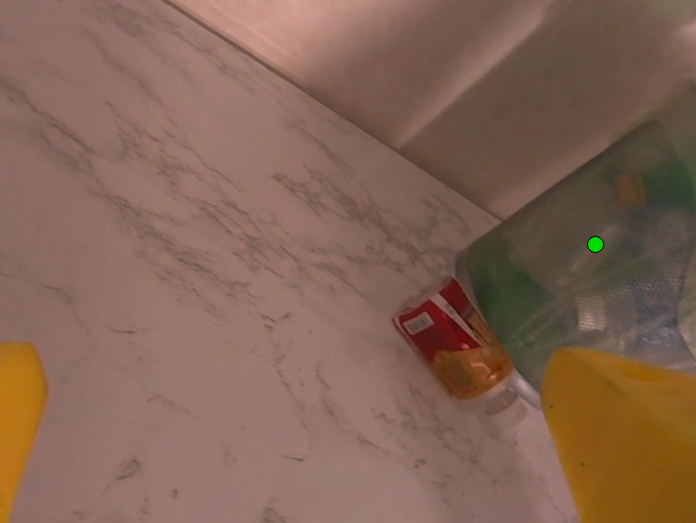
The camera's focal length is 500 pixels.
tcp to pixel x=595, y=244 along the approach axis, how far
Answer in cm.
31.1
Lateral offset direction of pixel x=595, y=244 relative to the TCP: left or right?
right
